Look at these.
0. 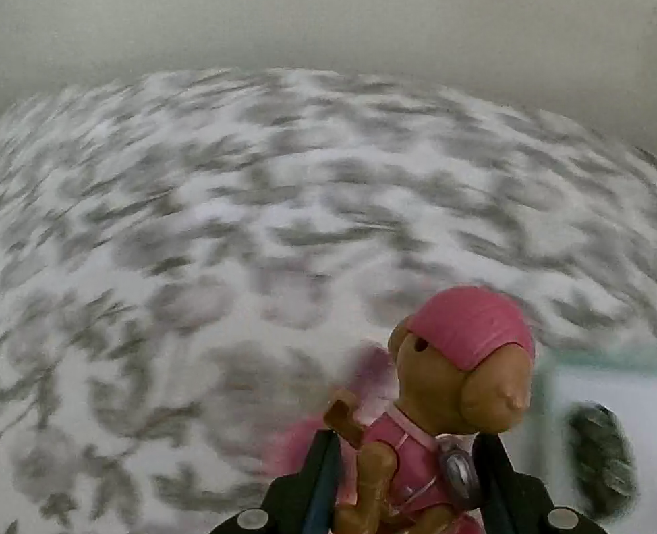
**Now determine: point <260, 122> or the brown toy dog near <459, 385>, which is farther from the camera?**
point <260, 122>

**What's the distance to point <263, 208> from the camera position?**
approximately 333 mm

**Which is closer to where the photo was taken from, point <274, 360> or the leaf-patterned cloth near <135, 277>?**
point <274, 360>

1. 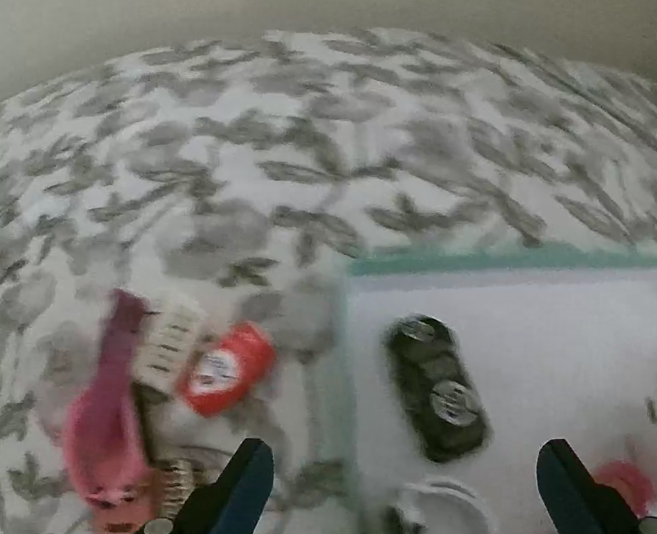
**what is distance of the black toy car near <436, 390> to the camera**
approximately 171 mm

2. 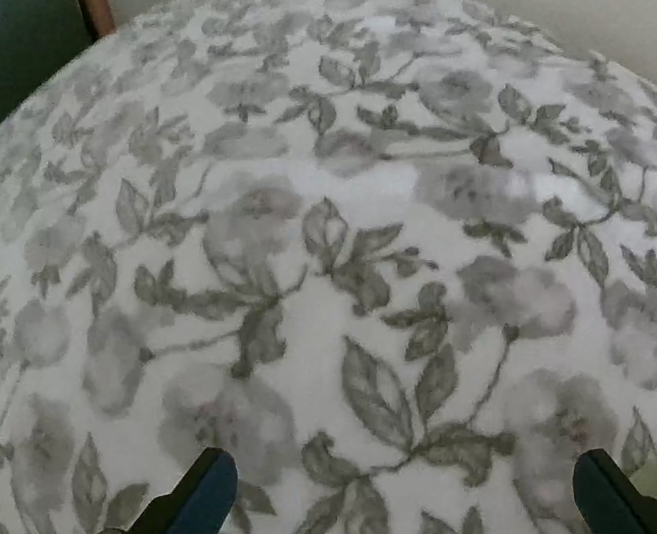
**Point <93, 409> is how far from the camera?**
approximately 197 mm

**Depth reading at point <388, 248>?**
approximately 222 mm

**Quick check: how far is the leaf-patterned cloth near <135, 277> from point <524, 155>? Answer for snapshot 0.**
approximately 363 mm

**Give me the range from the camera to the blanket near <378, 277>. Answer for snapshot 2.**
approximately 216 mm

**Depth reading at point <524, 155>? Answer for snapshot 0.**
approximately 363 mm

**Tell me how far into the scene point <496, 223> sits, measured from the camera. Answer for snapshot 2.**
approximately 226 mm

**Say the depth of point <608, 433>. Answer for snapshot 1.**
approximately 175 mm

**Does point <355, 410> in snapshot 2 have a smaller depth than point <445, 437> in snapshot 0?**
no

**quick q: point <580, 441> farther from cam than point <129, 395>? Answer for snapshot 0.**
no

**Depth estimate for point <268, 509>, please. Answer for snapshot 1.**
approximately 175 mm

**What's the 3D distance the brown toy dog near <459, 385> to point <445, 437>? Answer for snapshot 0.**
approximately 16 mm

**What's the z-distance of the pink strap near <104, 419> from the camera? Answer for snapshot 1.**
approximately 168 mm

